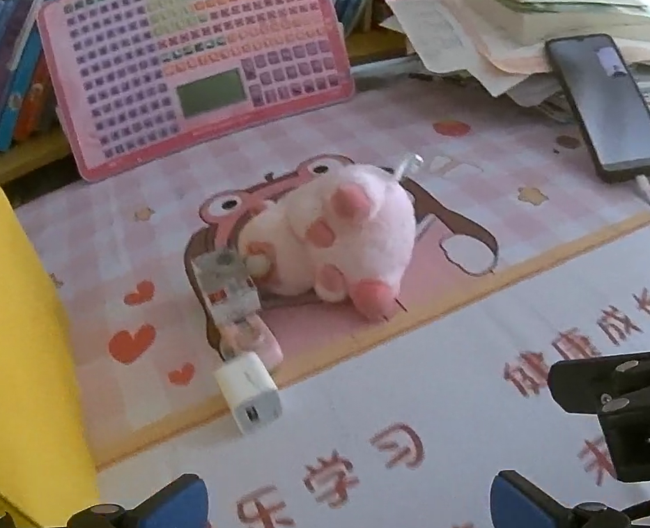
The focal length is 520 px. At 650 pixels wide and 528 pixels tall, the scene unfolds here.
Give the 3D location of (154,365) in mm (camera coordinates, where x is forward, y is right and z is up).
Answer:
(306, -106, -60)

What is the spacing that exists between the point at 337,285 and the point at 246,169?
219 millimetres

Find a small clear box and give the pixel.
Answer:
(226, 285)

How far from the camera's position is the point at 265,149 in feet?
1.680

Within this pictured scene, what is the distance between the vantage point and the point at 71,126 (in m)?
0.495

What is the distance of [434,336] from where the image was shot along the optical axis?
0.978ft

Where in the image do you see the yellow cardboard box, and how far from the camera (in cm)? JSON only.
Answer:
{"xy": [16, 348], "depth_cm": 21.5}

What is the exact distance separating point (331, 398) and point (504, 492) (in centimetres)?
16.2

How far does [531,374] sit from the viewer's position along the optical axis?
267 millimetres

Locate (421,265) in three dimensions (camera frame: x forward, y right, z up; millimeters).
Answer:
(349, 65, 0)

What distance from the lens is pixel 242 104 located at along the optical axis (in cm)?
54.9

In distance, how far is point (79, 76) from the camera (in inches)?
19.16

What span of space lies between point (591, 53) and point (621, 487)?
412 mm

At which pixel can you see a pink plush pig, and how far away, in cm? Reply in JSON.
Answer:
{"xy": [343, 240], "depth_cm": 29.3}

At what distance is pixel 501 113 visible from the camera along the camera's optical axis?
529 millimetres

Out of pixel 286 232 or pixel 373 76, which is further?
pixel 373 76

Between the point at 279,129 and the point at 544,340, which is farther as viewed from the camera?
the point at 279,129

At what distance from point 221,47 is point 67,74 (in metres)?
0.168

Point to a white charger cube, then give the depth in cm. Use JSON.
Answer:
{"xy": [248, 393], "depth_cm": 25.0}

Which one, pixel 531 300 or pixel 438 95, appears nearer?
pixel 531 300

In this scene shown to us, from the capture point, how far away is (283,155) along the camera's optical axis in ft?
1.625
